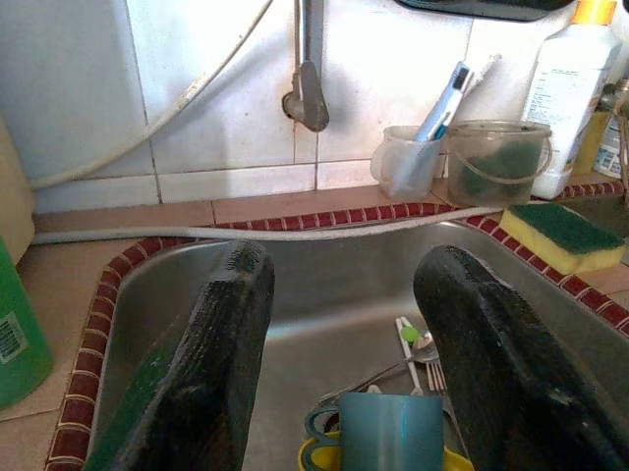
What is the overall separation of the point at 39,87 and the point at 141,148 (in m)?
0.099

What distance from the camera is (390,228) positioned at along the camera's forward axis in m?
0.453

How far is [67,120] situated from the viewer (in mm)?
384

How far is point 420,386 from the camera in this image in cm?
44.3

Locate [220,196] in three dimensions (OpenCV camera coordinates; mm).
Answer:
(-119, -43, 475)

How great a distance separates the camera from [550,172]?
49.8 centimetres

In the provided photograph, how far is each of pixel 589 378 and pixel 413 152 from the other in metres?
0.419

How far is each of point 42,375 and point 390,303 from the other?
386mm

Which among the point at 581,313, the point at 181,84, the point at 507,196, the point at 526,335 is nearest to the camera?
the point at 526,335

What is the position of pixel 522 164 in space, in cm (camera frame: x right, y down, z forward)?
(22.6, -7.6, 44.1)

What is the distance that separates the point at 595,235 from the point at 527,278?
75 millimetres

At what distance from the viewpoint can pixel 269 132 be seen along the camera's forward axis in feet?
1.497

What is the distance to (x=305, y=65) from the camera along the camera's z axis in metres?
0.365

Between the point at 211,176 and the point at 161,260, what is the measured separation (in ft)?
0.410

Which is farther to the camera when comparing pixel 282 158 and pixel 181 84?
pixel 282 158

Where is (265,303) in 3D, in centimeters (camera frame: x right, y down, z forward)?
(-1.3, 1.7, 9.2)

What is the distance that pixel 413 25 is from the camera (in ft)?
1.472

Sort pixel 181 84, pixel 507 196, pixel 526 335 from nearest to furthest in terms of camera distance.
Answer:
pixel 526 335 < pixel 181 84 < pixel 507 196

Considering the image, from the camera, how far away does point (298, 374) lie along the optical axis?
0.447 meters

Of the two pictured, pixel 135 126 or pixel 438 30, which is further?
pixel 438 30

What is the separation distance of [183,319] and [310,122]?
34.9cm

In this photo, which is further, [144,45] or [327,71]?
[327,71]

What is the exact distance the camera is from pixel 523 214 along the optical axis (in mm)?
416
